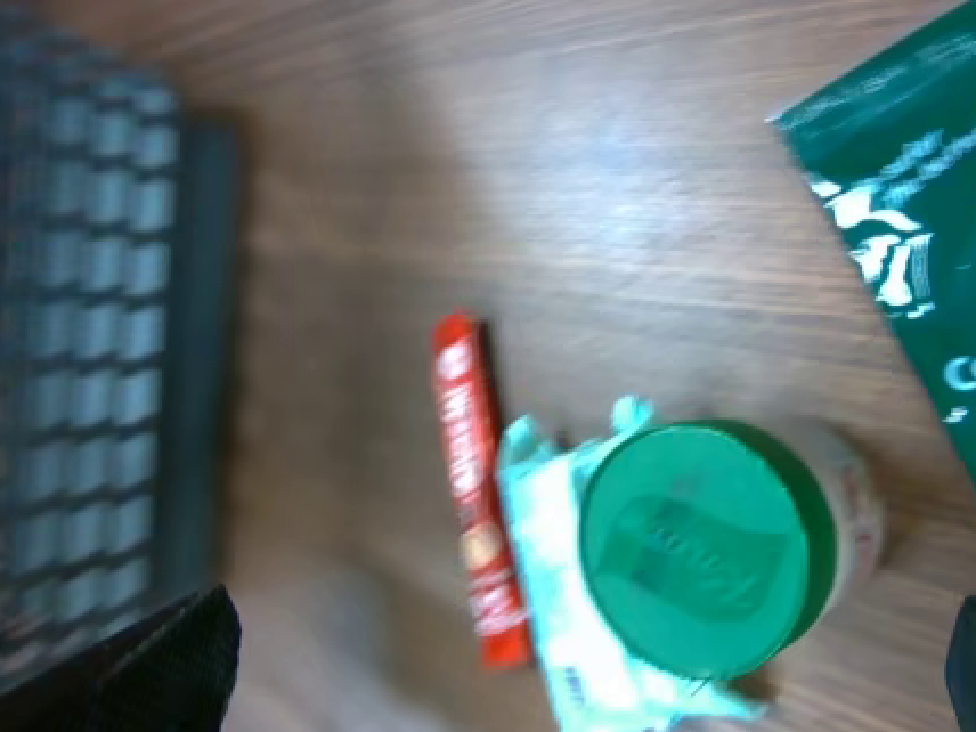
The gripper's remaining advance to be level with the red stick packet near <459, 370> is 23.0 cm.
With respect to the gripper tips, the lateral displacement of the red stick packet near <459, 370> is 6.2 cm left.
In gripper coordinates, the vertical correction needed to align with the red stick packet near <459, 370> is 7.3 cm down.
